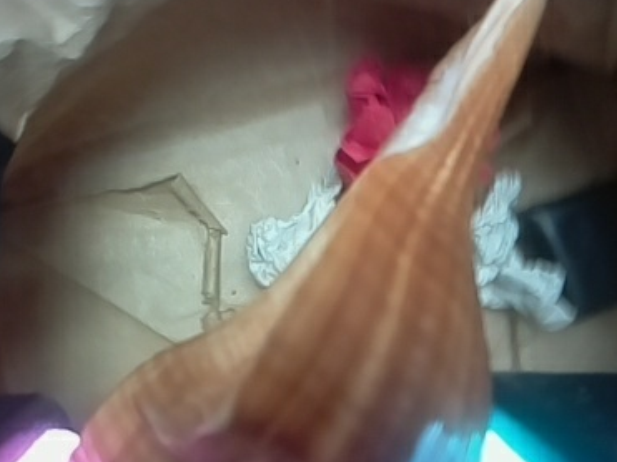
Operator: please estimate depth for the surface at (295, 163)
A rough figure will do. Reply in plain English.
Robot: Along the camera's viewing axis, the surface at (295, 163) is 21 centimetres out.
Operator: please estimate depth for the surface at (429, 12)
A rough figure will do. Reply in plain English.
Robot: Along the camera's viewing axis, the surface at (429, 12) is 18 centimetres out.
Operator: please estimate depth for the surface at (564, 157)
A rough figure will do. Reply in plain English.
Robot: Along the camera's viewing axis, the surface at (564, 157) is 21 centimetres out.
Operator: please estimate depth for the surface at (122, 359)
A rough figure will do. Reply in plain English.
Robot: Along the camera's viewing axis, the surface at (122, 359) is 20 centimetres out.
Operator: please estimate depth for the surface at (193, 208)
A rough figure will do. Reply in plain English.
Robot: Along the camera's viewing axis, the surface at (193, 208) is 21 centimetres out.
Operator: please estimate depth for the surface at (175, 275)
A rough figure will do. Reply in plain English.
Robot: Along the camera's viewing axis, the surface at (175, 275) is 20 centimetres out.
